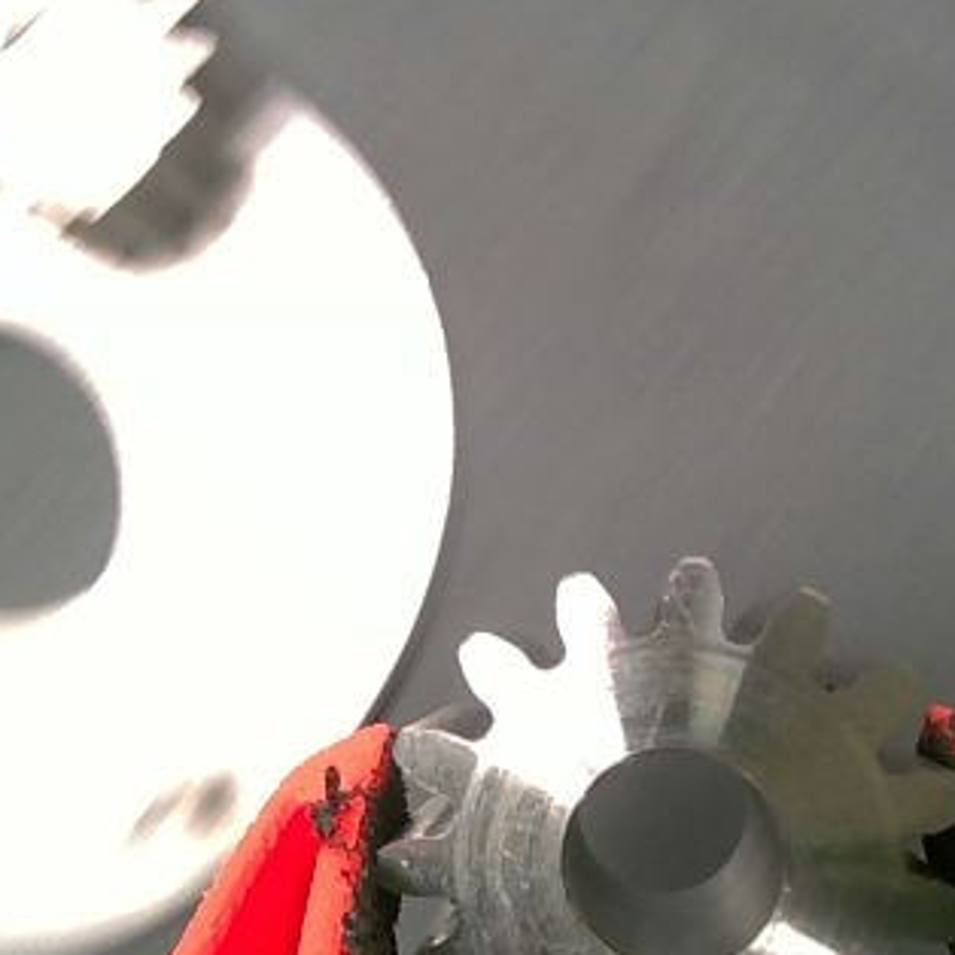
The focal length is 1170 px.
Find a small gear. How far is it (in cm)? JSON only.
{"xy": [740, 944], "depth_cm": 7.7}
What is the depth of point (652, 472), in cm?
18.4
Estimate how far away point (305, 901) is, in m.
0.08
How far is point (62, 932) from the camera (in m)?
0.18
